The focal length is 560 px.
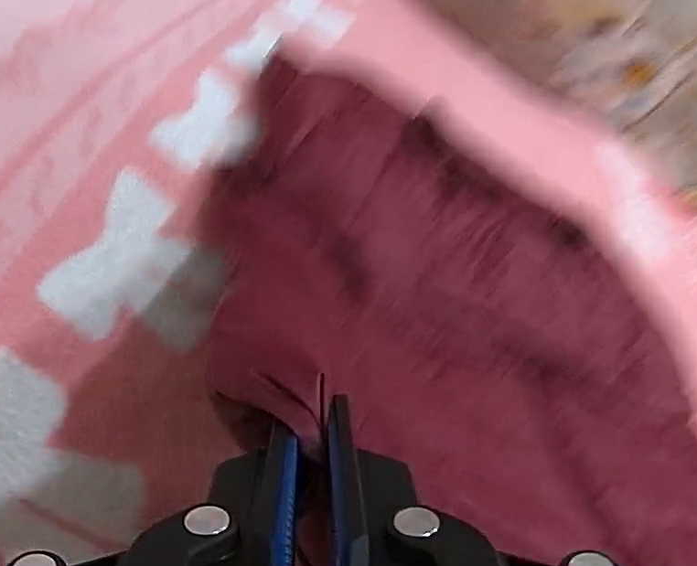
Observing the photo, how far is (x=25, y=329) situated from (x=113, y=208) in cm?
10.2

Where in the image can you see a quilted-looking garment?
(460, 312)

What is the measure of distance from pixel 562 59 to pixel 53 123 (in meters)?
0.77

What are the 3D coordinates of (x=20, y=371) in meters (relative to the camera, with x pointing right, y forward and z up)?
(-0.157, 0.236, -0.044)

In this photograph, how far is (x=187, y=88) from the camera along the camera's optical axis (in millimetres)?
423

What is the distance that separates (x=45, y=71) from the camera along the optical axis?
34.9 cm

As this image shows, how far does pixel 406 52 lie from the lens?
0.70m

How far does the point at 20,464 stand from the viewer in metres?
0.21

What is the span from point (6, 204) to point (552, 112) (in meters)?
0.87

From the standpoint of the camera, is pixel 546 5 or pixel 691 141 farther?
pixel 691 141

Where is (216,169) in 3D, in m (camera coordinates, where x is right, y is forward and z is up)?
(-0.093, 0.387, 0.080)

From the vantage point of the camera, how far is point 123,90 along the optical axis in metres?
0.38

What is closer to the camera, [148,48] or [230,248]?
[230,248]

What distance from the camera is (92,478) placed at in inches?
8.96

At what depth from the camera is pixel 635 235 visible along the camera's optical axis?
2.574 feet

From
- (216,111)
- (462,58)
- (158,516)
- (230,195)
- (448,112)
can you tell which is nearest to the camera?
(158,516)

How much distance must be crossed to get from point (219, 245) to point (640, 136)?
893mm

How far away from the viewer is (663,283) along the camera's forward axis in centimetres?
75.9
